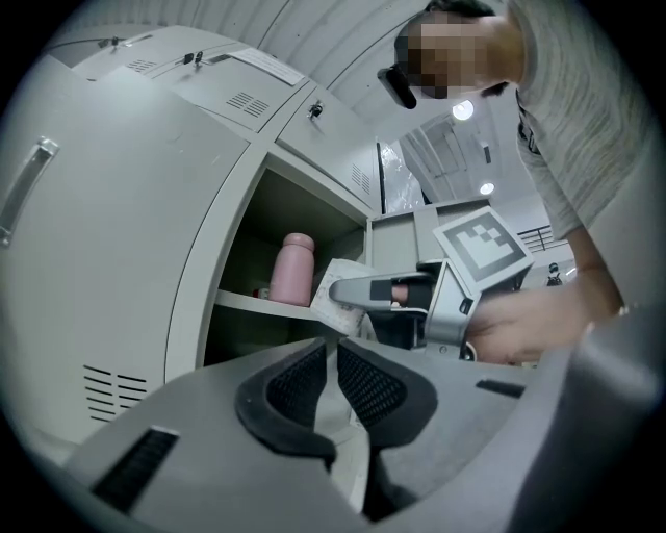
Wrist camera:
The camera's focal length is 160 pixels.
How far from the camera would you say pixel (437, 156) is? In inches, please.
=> Roughly 125.5 in.
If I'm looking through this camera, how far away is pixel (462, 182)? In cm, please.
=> Around 373.1 cm.
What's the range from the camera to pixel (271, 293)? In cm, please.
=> 25.7 cm.
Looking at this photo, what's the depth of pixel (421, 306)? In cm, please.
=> Depth: 12.7 cm.
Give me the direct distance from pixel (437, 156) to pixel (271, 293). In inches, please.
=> approx 197.4 in
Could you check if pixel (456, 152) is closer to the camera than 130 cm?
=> No
